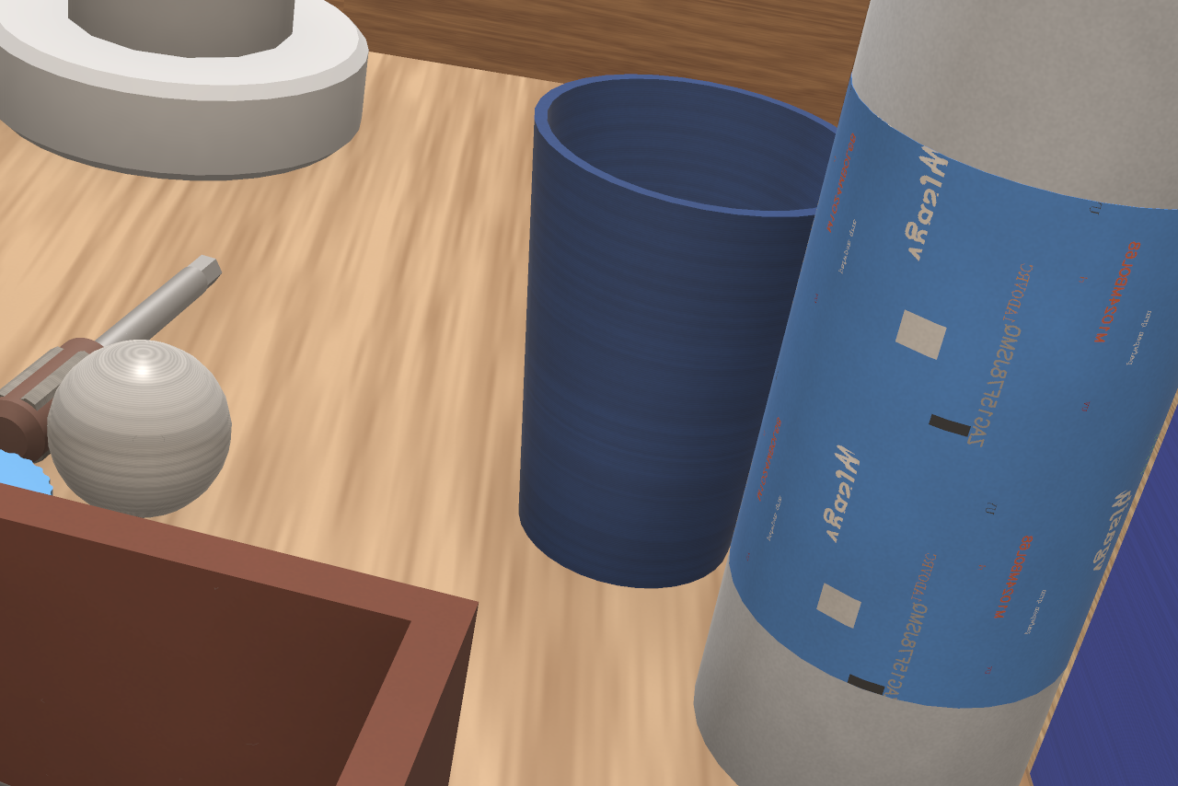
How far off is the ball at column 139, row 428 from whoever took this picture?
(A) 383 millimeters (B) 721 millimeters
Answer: A
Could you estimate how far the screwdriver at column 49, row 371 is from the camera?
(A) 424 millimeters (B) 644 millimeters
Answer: A
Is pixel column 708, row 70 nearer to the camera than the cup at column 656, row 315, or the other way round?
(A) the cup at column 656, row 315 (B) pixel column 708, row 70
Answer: A
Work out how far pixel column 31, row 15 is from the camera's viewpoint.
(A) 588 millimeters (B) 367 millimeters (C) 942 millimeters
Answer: A
